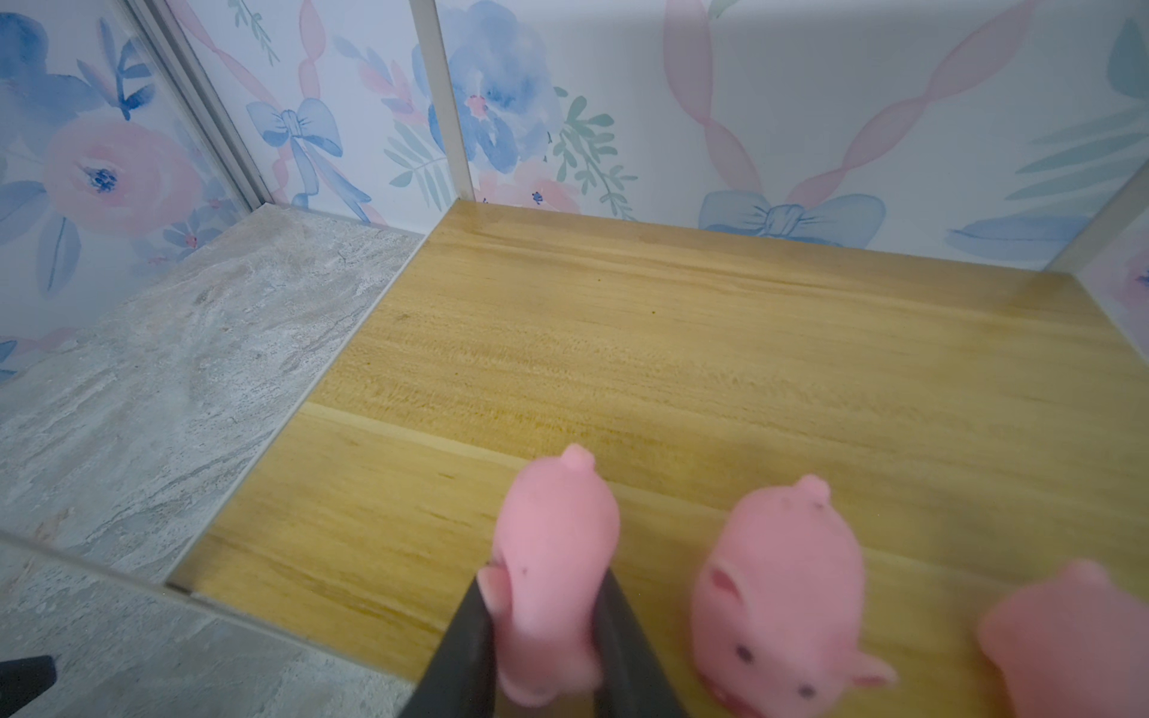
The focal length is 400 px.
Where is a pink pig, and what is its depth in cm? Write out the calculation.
Location: (555, 560)
Opposite edges: (483, 567), (601, 582)
Size in the image = sqrt((601 - 483)^2 + (582 - 567)^2) = 119 px
Physical size: about 2.6 cm
Distance from the camera = focal length * physical size / size in the image = 400 * 2.6 / 119 = 8.7 cm
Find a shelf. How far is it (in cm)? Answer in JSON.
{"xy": [683, 348], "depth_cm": 15.6}
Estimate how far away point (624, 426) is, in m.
0.136
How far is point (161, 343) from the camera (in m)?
0.407
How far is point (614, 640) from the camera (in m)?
0.069
